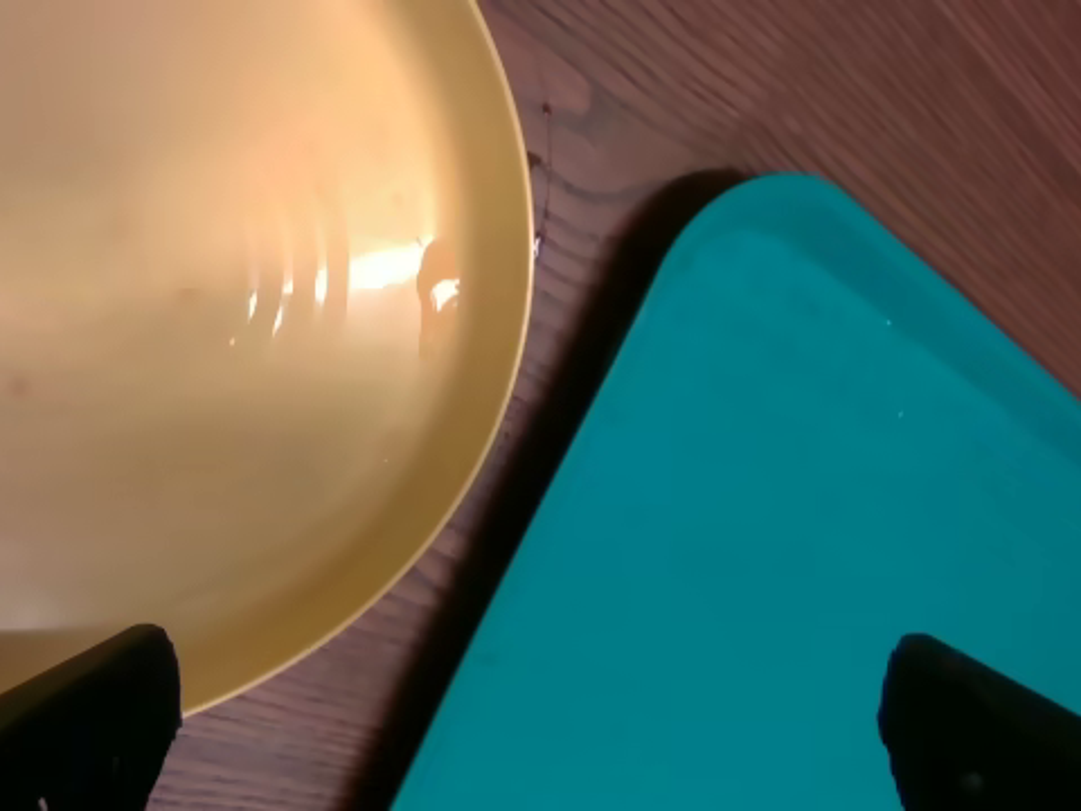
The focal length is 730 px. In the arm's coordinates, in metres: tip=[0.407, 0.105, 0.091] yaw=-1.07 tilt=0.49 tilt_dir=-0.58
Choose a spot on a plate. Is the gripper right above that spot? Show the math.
Plate: at (97, 316)
Where the gripper would land: (364, 466)
Gap right in the picture: about -0.052 m
Gap up in the picture: about 0.038 m
Picture right, in the arm's axes = (cos(yaw), sin(yaw)) = (cos(-1.07), sin(-1.07)) = (0.480, -0.877)
Picture up, in the arm's axes = (-sin(yaw), cos(yaw)) = (0.877, 0.480)
Move = gap right * picture right + gap up * picture up = -0.052 * (0.480, -0.877) + 0.038 * (0.877, 0.480) = (0.008, 0.064) m
Goal = tip + move = (0.407, 0.105) + (0.008, 0.064) = (0.415, 0.169) m
Length of the move = sqrt(0.008^2 + 0.064^2) = 0.064 m
Lined up (within 0.02 m)? 0.064 >= 0.02, so no
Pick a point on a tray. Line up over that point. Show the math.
Tray: at (818, 496)
Where the gripper would land: (364, 466)
Gap right in the picture: about 0.163 m
Gap up in the picture: about -0.036 m
Picture right, in the arm's axes = (cos(yaw), sin(yaw)) = (cos(-1.07), sin(-1.07)) = (0.480, -0.877)
Picture up, in the arm's axes = (-sin(yaw), cos(yaw)) = (0.877, 0.480)
Move = gap right * picture right + gap up * picture up = 0.163 * (0.480, -0.877) + (-0.036) * (0.877, 0.480) = (0.047, -0.160) m
Goal = tip + move = (0.407, 0.105) + (0.047, -0.160) = (0.454, -0.055) m
Length of the move = sqrt(0.047^2 + (-0.160)^2) = 0.167 m
Lined up before moving (within 0.02 m)? 0.167 >= 0.02, so no
